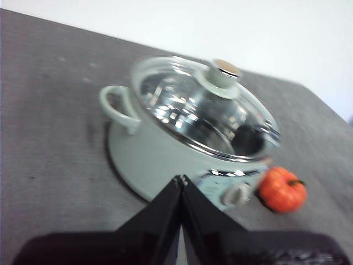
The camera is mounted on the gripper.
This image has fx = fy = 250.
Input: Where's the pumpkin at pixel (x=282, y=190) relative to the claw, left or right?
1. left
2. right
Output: 2
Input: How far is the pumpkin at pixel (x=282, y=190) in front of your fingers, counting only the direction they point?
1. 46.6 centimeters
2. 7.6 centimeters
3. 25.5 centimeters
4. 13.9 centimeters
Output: 3
